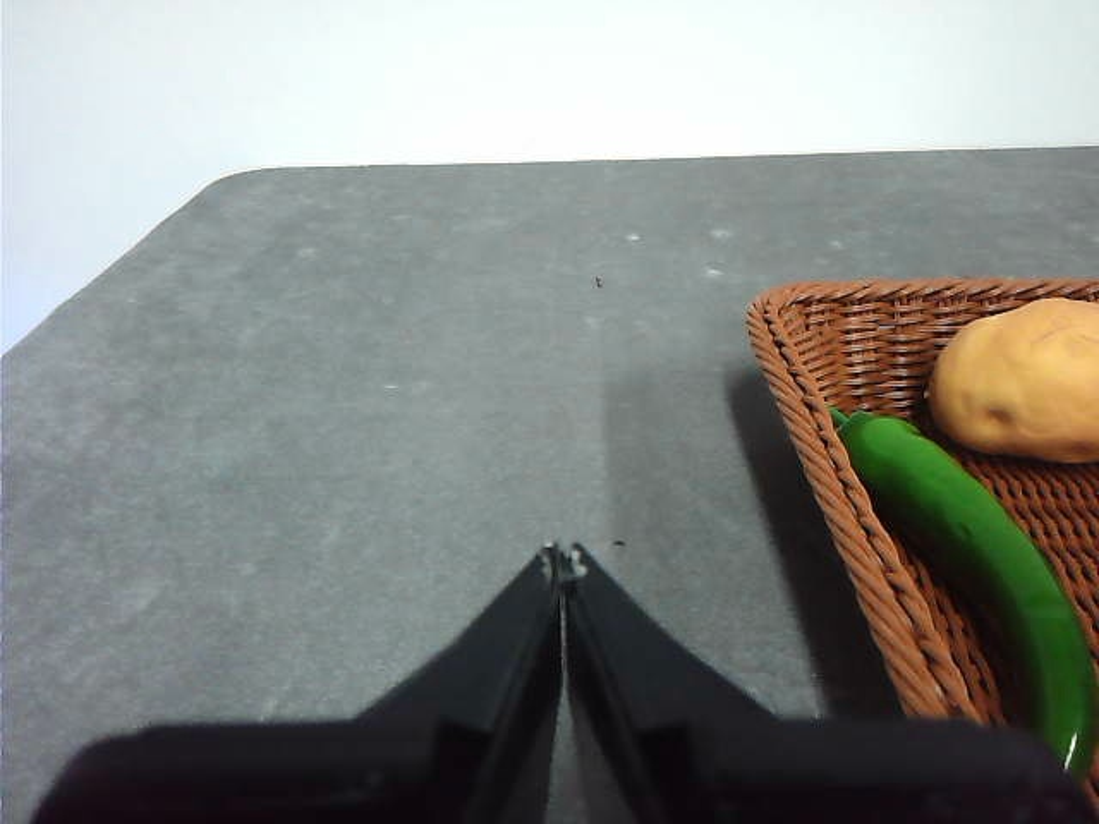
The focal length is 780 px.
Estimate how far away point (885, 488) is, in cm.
28.0
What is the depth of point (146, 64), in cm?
68.5
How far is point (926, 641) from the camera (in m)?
0.190
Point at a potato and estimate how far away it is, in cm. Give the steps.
Position in the image: (1029, 383)
Endpoints: (1012, 309), (1012, 454)
Apparent size = 454 − 309 = 145 px
Actual size ≈ 5.7 cm
Depth = focal length × actual size ÷ apparent size = 780 × 5.7 ÷ 145 = 30.7 cm
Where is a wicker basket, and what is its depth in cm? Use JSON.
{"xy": [807, 393], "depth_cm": 27.7}
